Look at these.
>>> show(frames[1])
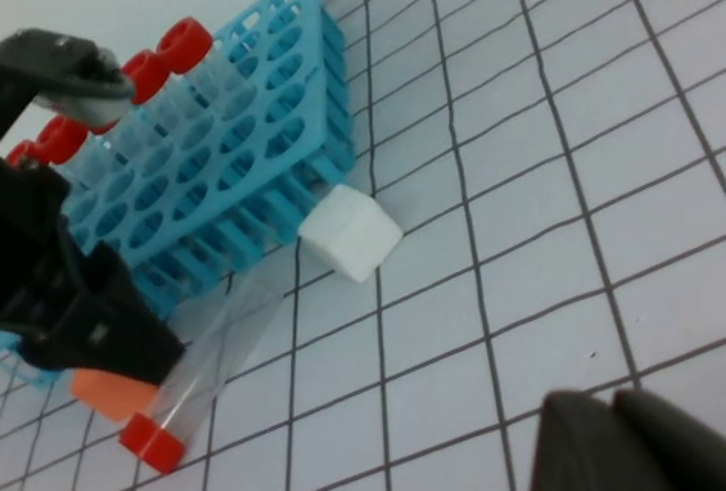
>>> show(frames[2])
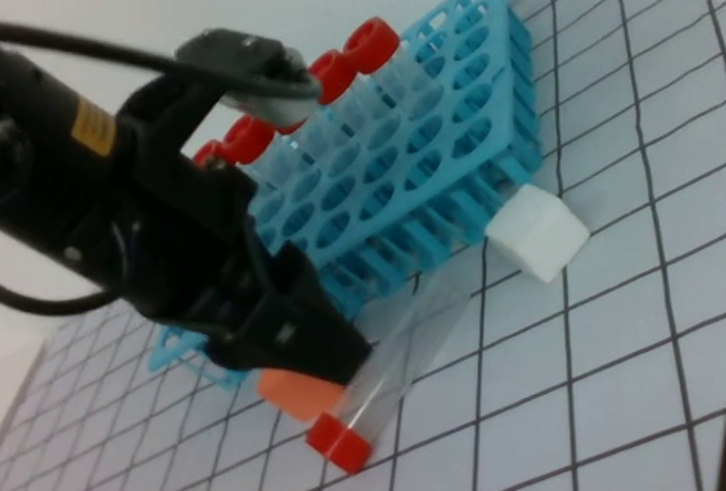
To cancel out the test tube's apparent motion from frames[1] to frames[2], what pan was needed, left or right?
right
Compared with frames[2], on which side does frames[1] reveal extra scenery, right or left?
right
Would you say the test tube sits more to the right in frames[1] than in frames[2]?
no
